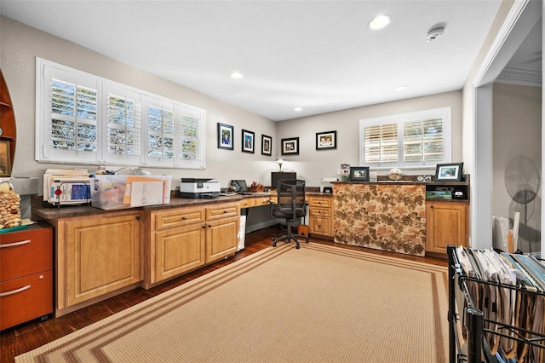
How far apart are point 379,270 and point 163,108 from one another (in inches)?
141

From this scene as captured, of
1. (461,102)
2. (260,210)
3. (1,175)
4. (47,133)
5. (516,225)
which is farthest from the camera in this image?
(260,210)

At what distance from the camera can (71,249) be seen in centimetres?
195

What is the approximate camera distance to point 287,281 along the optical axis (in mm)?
2566

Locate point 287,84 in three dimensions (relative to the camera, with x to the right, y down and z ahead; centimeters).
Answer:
(23, -147, 359)

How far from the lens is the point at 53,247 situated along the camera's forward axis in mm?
1923

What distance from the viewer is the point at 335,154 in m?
4.92

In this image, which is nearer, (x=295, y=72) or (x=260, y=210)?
(x=295, y=72)

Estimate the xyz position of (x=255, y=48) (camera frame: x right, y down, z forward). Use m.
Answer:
(-0.19, -1.47, 2.60)

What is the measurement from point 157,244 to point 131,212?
0.40 meters

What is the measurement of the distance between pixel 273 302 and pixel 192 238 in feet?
3.94

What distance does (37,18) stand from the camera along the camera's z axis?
212 cm

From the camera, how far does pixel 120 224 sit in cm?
225

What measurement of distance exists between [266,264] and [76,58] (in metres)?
3.18

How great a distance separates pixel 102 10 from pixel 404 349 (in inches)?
138

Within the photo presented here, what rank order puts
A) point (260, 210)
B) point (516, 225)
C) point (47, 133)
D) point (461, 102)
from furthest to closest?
point (260, 210) → point (461, 102) → point (516, 225) → point (47, 133)

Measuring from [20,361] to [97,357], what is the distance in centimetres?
44

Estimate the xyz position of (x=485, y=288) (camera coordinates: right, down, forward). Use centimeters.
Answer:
(58, 29, 64)

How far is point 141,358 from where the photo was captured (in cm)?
148

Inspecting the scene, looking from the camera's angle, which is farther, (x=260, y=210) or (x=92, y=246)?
(x=260, y=210)

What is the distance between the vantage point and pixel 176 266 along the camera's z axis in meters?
2.58

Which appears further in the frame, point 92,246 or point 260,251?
point 260,251

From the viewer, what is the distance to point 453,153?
3793mm
